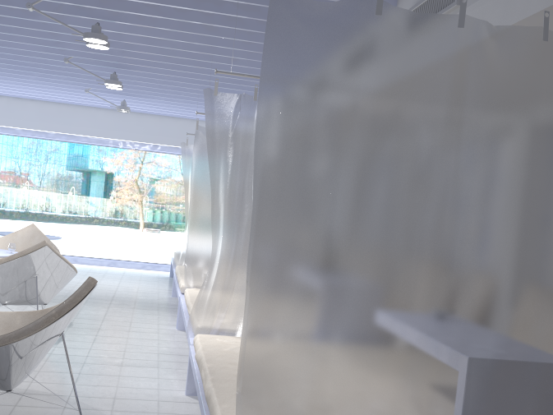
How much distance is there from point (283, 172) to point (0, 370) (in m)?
1.80

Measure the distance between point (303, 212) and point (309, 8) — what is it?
629 mm

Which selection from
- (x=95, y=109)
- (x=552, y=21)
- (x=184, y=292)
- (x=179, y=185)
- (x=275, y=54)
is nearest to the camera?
(x=275, y=54)

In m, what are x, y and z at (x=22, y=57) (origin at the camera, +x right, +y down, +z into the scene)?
(-2.67, -1.58, 7.80)

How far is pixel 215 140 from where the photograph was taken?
448 centimetres

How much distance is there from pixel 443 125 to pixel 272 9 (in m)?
0.65

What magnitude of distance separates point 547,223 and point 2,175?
39.0 feet

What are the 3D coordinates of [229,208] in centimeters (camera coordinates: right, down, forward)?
(-28, 1, 442)

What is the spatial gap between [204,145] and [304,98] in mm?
4428

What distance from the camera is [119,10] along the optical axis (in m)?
5.22

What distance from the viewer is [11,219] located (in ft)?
42.2

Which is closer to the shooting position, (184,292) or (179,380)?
(179,380)

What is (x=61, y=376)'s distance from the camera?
453 cm

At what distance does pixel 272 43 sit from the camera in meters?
2.26

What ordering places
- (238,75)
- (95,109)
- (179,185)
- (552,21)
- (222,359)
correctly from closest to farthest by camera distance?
(552,21) → (222,359) → (238,75) → (95,109) → (179,185)

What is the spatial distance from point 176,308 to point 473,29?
598 cm

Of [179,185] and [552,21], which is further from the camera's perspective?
[179,185]

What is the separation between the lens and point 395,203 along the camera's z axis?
2344 millimetres

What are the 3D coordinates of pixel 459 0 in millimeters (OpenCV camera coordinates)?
(855, -964, 3441)

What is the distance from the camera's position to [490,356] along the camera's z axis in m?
2.38

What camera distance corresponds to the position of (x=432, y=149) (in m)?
2.36

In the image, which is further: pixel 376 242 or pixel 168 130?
pixel 168 130

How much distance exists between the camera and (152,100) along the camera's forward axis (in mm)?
10083
